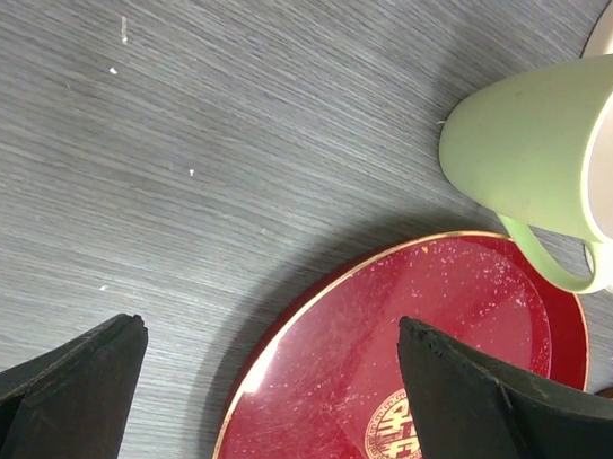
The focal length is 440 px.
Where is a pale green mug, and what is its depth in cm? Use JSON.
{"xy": [540, 147], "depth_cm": 19.0}
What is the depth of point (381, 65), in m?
0.24
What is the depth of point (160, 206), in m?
0.22
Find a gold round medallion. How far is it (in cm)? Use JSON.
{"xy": [392, 440], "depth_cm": 32.0}
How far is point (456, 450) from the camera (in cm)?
10.2
